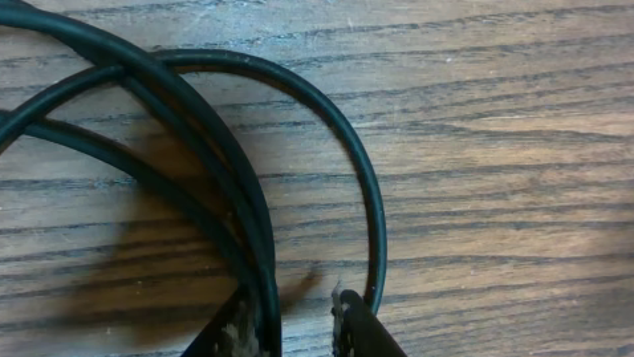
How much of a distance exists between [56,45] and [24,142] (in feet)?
0.071

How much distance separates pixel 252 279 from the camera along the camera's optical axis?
104 mm

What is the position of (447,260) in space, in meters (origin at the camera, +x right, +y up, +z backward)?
(0.035, -0.022, -0.118)

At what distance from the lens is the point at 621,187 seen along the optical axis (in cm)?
13.1

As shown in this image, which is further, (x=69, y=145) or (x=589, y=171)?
(x=589, y=171)

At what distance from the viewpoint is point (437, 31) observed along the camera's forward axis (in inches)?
4.30

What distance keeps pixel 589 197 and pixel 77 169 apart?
0.448 feet

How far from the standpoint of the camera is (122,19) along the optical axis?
9.0 centimetres

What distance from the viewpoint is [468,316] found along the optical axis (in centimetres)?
12.2

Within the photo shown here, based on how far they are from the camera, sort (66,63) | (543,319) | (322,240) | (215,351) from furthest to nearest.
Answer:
(543,319) > (322,240) > (66,63) > (215,351)

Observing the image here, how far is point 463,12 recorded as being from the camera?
11.0 cm

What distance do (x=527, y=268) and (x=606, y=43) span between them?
68 millimetres

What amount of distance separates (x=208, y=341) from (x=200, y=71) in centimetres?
5.8

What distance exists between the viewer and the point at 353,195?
0.358 feet

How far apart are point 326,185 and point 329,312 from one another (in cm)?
3.3

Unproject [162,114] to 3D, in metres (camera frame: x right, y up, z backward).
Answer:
(-0.034, 0.014, -0.094)

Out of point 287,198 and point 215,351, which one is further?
point 287,198

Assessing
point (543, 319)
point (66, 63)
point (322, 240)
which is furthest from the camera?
point (543, 319)

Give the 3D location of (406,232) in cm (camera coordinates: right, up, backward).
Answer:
(2.3, -1.4, -11.4)

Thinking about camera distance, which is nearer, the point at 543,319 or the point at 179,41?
the point at 179,41

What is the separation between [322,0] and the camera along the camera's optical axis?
0.330 feet

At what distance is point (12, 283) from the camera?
9.1cm
